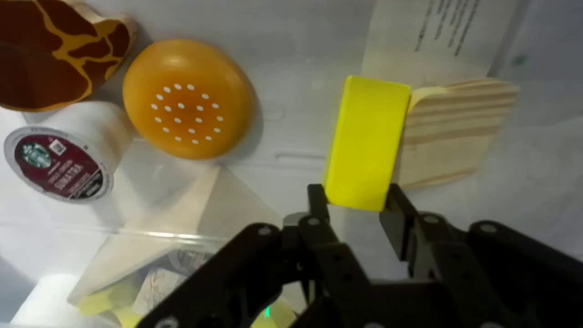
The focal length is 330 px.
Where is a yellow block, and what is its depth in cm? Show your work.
Position in the image: (369, 140)
Endpoints: (351, 208), (380, 81)
Size in pixels = √((380 − 351)² + (208 − 81)²) = 130 px
True size ≈ 6.0 cm
Distance = focal length × true size / size in pixels = 330 × 6.0 / 130 = 15.2 cm
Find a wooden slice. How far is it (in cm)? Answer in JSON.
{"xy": [455, 132], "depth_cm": 18.1}
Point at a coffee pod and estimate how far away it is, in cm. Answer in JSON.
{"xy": [58, 164], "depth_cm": 17.1}
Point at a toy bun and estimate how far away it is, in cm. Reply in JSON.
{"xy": [189, 99], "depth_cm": 17.5}
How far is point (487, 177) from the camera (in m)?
0.21
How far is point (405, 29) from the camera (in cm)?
16.2
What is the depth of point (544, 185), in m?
0.22
